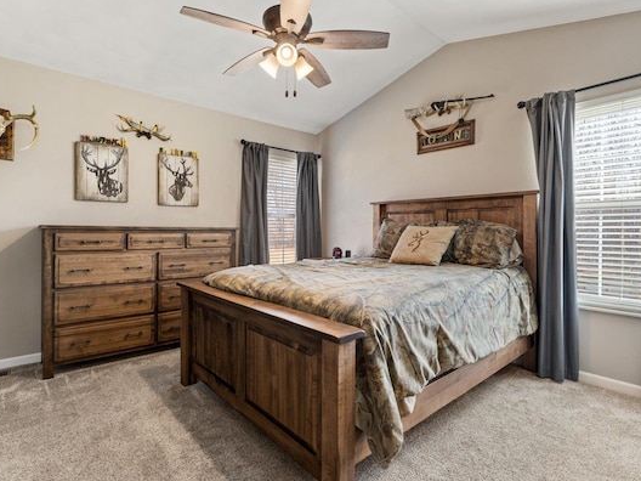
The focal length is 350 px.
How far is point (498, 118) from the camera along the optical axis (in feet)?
10.5

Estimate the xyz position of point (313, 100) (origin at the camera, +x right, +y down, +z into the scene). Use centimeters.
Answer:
(-9, -171, 418)

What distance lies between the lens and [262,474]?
163 centimetres

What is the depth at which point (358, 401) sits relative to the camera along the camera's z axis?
1.42 meters

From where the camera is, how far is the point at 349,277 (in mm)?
2208

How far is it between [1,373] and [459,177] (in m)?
4.35

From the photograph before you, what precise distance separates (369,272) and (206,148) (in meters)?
2.58

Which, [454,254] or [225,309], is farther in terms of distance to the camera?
[454,254]

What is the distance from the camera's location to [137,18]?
8.58 feet

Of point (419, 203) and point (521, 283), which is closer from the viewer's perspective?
point (521, 283)

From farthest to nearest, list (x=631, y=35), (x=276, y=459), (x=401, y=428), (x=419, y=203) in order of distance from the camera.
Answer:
(x=419, y=203), (x=631, y=35), (x=276, y=459), (x=401, y=428)

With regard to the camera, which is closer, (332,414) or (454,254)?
(332,414)

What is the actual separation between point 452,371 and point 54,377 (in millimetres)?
2900

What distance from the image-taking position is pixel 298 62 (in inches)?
89.6

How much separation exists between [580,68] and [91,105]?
13.7 ft

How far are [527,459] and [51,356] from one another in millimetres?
3227

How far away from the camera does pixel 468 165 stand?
344cm

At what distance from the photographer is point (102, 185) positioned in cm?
324

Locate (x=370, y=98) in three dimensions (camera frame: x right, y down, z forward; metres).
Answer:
(0.63, -1.78, 4.34)

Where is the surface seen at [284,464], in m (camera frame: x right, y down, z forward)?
(-0.18, 1.09, 1.70)

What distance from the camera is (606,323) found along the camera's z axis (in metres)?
2.66

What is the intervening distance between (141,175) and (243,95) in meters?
1.40

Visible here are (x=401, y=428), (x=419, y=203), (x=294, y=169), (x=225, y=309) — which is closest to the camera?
(x=401, y=428)
